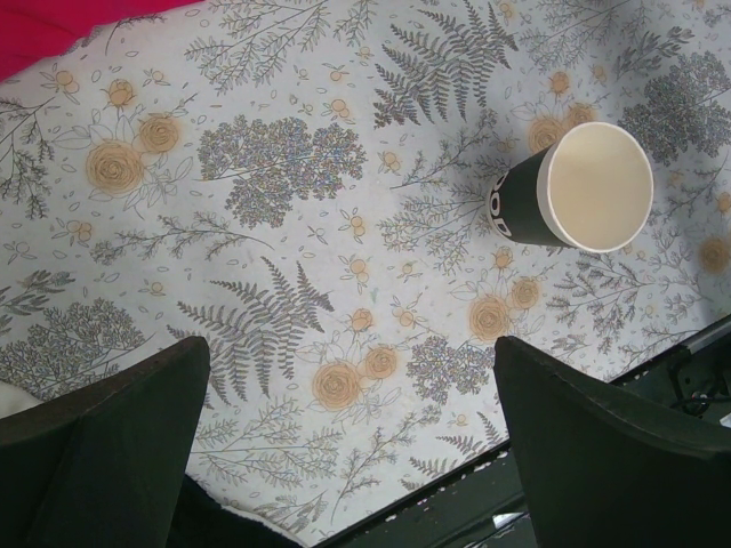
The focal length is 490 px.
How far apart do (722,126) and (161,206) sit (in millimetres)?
548

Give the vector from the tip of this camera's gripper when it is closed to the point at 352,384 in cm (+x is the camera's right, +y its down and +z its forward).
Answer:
(-0.7, 7.1, 25.7)

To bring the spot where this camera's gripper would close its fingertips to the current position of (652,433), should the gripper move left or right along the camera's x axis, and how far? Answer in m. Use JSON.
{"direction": "right", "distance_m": 0.047}

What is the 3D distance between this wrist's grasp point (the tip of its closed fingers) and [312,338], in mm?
253

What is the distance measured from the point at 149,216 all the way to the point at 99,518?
1.038 feet

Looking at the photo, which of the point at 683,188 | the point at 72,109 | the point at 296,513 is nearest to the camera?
the point at 72,109

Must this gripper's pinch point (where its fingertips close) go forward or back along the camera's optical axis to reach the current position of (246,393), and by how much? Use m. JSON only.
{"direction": "forward", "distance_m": 0.235}

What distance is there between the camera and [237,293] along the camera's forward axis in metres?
0.382

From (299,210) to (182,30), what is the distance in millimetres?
162

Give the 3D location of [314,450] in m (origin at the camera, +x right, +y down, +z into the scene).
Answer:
(-0.041, 0.144, 0.397)

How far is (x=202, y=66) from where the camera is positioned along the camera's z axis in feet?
1.235

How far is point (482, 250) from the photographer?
0.436 meters

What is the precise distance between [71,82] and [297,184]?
178mm

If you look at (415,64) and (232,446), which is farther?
(415,64)

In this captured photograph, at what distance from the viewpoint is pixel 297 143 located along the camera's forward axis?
395 mm

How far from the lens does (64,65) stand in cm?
35.2

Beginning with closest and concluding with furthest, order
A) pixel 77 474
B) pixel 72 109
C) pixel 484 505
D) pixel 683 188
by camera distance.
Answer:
pixel 77 474 → pixel 72 109 → pixel 484 505 → pixel 683 188

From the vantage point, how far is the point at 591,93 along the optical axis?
46.5 cm

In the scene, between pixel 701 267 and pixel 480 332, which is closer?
pixel 480 332

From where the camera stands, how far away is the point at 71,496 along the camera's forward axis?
7.6 cm

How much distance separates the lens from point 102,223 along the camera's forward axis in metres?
0.358

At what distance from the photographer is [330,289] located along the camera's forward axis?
401 mm

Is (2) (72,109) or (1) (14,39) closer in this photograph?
(1) (14,39)

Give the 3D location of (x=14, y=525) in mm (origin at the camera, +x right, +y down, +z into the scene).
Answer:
(-47, 34, 64)

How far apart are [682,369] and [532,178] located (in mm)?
281

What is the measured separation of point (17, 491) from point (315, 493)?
14.39 inches

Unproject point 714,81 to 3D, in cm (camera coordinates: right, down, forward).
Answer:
(35.6, -19.6, 50.2)
